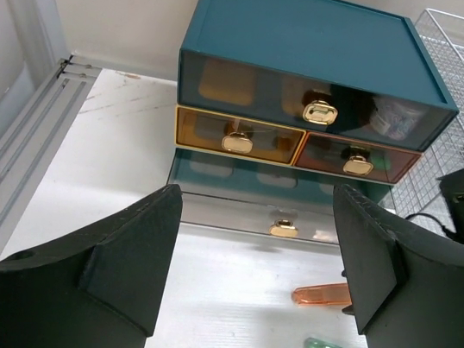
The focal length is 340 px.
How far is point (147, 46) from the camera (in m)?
0.645
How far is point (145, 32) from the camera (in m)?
0.625
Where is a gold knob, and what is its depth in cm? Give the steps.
Location: (318, 112)
Edges: (304, 107), (335, 118)
Apparent span = sqrt((335 - 304)**2 + (118 - 107)**2) = 33 px
Real span ~ 3.8 cm
Distance = focal length * real span / apparent span = 340 * 3.8 / 33 = 39.2 cm
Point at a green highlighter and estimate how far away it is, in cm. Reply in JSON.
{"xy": [314, 344], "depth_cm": 40.3}
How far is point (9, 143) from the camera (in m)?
0.509
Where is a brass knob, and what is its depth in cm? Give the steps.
Location: (237, 142)
Edges: (222, 142), (252, 142)
Apparent span = 252 - 222 = 30 px
Real span ~ 3.8 cm
Distance = focal length * real span / apparent span = 340 * 3.8 / 30 = 43.1 cm
